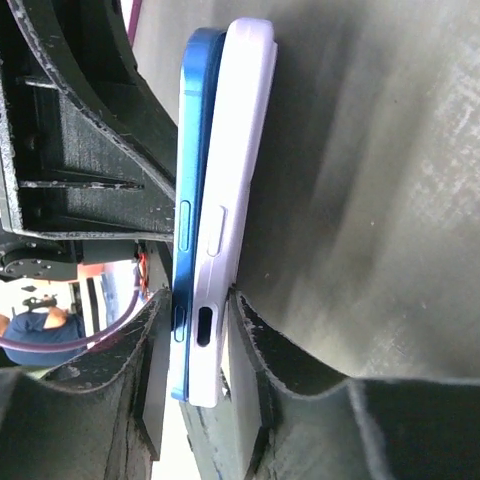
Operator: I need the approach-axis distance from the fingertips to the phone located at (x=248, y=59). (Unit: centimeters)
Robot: 3.1
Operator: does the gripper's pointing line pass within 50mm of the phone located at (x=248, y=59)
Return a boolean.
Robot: False
